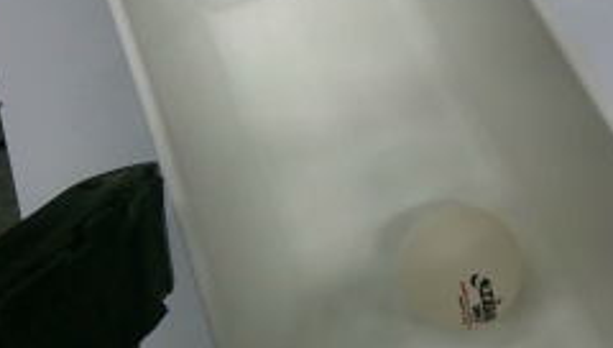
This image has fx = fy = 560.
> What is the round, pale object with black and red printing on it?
It looks like a ping-pong ball.
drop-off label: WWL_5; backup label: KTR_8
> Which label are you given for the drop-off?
WWL_5
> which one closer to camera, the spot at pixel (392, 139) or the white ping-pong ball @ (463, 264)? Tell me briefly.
The white ping-pong ball @ (463, 264) is nearer the lens.
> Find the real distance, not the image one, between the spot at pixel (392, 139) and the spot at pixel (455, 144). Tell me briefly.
The distance is about 2.5 centimetres.
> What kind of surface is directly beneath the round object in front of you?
The inside of a white tray.
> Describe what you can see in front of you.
A white ball with black and red printing sits inside a white, straight-sided tray. A dark gripper finger reaches in from the left edge, and a pale surface shows outside the tray. The picture is a little blurry.
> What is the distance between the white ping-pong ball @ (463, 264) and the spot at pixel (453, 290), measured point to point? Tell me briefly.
About 0.8 centimetres.
